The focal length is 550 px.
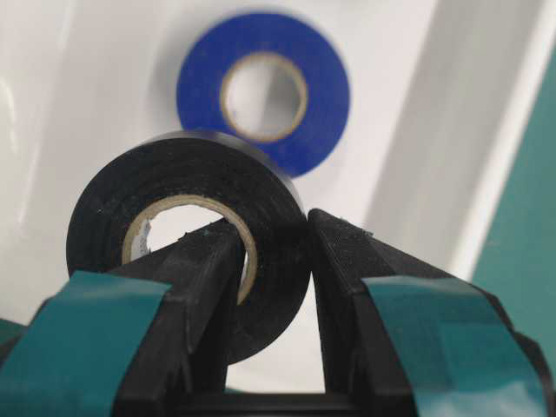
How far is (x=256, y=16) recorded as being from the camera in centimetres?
23.2

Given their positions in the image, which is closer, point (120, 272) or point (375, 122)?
point (120, 272)

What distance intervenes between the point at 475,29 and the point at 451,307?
0.631ft

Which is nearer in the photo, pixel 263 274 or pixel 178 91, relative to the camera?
pixel 263 274

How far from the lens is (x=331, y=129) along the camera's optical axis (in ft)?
0.786

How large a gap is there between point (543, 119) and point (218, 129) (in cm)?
15.1

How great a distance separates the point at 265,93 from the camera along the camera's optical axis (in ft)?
0.836

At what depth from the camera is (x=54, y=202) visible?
0.268 metres

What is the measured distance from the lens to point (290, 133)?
24.0cm

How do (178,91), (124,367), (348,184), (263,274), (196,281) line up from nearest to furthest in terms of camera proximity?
(124,367) < (196,281) < (263,274) < (178,91) < (348,184)

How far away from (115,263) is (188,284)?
0.177ft

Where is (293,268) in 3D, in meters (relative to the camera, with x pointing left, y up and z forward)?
(-0.006, -0.017, 0.145)

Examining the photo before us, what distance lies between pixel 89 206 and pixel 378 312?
8.3 cm

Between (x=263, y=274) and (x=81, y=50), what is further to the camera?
(x=81, y=50)

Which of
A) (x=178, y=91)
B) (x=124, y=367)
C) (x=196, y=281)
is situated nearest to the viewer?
(x=124, y=367)

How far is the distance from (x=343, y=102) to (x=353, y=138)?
26 mm

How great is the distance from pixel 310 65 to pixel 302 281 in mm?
119

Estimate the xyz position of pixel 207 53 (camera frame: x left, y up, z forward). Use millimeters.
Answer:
(27, 64, 235)

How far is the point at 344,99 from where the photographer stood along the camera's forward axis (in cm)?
23.7

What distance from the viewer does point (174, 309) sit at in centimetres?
8.6

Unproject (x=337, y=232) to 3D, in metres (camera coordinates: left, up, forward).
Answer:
(-0.016, -0.007, 0.133)

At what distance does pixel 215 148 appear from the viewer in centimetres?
13.7

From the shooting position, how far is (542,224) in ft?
0.867
